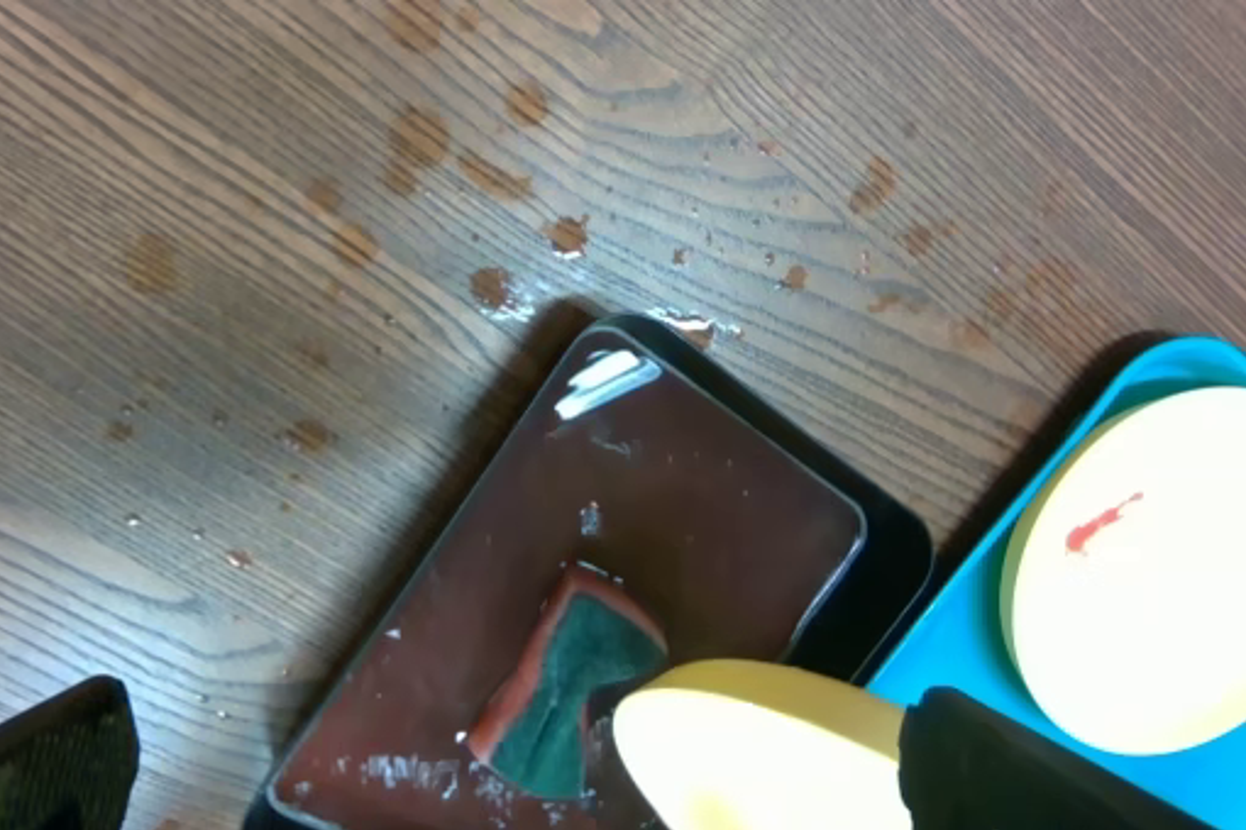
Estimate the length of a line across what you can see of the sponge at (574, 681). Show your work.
True span ≈ 9.2 cm
Endpoints: (511, 781), (628, 598)
Apparent span = √((628 - 511)² + (781 - 598)²) = 217 px
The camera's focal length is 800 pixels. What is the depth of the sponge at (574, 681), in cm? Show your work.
Distance from the camera = focal length · true span / apparent span = 800 · 9.2 / 217 = 33.9 cm
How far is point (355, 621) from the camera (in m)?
0.340
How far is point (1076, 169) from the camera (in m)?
0.349
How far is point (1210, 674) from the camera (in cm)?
40.7
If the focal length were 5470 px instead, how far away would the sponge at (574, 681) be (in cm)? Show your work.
Distance from the camera = focal length · true span / apparent span = 5470 · 9.2 / 217 = 231.9 cm
